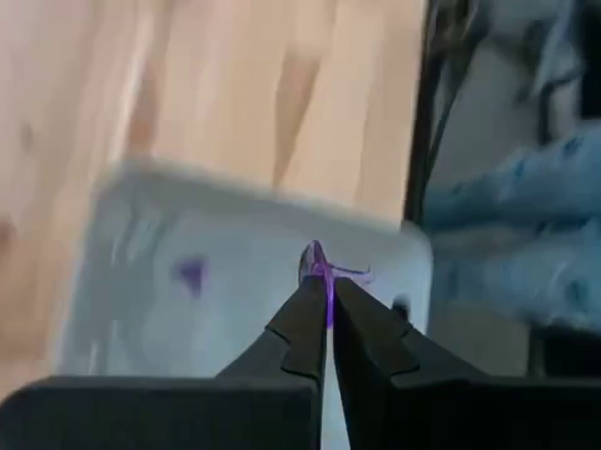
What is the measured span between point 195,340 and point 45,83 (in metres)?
0.179

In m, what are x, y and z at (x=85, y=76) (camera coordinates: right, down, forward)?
(-0.131, -0.090, 0.243)

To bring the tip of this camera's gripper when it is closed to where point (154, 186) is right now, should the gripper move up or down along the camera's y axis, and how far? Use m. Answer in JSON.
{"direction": "up", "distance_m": 0.039}

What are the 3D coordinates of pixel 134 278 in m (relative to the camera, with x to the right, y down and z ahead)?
(-0.099, 0.032, 0.240)

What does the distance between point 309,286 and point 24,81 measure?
229mm

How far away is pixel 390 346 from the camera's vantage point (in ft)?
0.219

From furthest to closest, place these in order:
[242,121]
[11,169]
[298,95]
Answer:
[298,95] > [242,121] > [11,169]

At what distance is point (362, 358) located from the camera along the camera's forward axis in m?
0.070

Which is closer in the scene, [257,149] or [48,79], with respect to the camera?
[48,79]

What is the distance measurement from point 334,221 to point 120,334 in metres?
0.143

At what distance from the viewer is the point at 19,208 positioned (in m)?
0.221

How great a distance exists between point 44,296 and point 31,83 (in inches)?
4.84

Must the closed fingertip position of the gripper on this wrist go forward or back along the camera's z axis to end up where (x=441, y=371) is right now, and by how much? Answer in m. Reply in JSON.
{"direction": "back", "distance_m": 0.051}

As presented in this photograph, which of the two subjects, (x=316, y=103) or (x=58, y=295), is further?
(x=316, y=103)

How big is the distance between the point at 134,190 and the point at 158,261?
0.071m

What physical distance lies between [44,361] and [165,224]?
0.101m

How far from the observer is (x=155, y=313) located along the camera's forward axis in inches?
9.71

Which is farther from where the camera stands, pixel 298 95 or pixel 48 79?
pixel 298 95

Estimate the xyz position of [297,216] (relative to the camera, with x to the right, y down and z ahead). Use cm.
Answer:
(-0.2, -0.5, 23.4)

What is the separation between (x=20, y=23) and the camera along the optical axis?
22.9 centimetres

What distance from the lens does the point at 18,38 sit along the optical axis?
227 mm

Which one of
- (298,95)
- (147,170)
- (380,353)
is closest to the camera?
(380,353)

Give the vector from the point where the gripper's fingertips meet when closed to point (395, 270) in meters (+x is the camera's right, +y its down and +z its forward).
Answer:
(0.053, 0.010, 0.154)

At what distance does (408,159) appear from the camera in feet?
1.218

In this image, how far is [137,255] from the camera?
24.2cm

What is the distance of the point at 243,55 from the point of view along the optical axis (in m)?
0.297

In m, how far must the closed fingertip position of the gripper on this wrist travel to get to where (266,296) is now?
0.178
